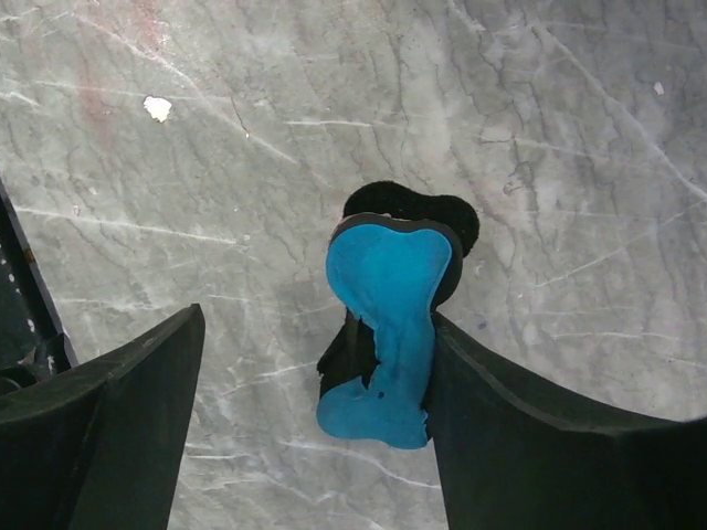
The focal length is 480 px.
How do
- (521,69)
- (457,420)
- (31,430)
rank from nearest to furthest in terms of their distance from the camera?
(31,430) → (457,420) → (521,69)

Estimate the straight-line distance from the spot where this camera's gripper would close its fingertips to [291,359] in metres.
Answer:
0.063

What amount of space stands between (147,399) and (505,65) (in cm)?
15.7

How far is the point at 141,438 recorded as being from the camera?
0.330 feet

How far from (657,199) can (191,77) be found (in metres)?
0.180

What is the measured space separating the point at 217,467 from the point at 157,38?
7.32 inches

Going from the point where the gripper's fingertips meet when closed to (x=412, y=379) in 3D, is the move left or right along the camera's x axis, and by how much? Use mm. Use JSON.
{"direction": "right", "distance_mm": 30}

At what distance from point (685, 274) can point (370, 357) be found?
140mm

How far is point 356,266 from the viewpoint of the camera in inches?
4.84

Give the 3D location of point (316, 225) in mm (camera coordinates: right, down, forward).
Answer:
(-15, -15, 189)

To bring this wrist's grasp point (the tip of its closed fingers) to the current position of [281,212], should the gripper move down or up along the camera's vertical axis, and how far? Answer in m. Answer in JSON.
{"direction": "up", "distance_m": 0.039}

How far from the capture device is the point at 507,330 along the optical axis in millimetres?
200

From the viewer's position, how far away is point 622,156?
18.0cm

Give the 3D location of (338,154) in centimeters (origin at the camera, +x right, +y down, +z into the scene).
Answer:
(-0.6, -4.2, 18.1)

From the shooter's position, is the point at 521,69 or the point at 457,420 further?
the point at 521,69

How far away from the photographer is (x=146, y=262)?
0.638 ft

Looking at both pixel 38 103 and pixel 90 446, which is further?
pixel 38 103

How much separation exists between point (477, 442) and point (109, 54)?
0.587 ft

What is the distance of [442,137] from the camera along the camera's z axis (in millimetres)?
179

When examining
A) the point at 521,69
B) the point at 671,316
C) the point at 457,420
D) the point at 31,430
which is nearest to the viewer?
the point at 31,430

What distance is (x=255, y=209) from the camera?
0.616ft

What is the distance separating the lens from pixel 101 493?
0.083 m

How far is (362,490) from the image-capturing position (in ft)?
0.734

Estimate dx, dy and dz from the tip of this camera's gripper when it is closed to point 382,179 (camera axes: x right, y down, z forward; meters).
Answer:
(0.024, -0.051, 0.035)

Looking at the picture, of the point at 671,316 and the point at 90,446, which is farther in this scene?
the point at 671,316

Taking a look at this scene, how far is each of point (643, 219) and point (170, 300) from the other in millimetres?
191

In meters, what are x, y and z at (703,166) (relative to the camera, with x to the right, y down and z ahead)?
(0.128, -0.036, 0.181)
